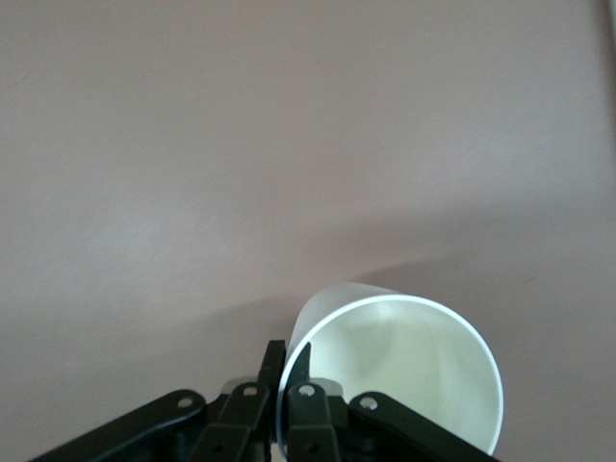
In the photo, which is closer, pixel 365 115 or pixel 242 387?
pixel 242 387

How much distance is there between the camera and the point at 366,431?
10.4 centimetres

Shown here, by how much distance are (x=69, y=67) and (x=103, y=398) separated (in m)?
0.238

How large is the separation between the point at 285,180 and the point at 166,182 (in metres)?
0.086

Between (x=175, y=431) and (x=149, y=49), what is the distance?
0.263 meters

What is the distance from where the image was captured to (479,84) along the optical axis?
27.9 centimetres

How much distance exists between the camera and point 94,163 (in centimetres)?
26.5

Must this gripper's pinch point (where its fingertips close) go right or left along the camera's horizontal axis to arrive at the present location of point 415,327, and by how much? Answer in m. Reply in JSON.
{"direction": "right", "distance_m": 0.064}

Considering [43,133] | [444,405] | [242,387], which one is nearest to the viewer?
[242,387]

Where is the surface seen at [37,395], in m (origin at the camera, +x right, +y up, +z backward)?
(-0.194, -0.113, -0.262)

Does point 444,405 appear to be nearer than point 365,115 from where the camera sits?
Yes

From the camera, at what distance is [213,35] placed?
27.0 centimetres

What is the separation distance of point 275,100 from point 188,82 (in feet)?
0.212

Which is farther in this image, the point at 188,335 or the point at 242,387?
the point at 188,335

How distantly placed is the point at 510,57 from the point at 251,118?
0.659ft

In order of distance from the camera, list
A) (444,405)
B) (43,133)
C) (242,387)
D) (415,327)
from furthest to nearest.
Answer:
(43,133)
(415,327)
(444,405)
(242,387)

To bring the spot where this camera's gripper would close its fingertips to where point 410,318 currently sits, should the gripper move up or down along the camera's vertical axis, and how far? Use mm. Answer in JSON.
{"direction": "up", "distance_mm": 19}

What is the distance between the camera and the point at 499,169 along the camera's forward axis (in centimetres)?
27.9

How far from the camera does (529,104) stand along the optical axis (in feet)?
0.920

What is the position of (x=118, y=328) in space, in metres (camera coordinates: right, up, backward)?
(-0.137, -0.067, -0.265)

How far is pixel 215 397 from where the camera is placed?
0.267 m

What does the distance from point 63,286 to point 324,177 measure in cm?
20.3

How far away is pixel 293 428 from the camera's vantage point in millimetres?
92

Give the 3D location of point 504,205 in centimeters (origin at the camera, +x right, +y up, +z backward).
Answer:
(14.5, 2.2, -27.8)

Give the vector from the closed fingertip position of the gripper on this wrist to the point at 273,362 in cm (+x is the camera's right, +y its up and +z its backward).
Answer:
(-0.4, 1.4, 2.3)

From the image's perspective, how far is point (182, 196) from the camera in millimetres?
268

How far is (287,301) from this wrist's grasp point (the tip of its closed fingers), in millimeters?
107
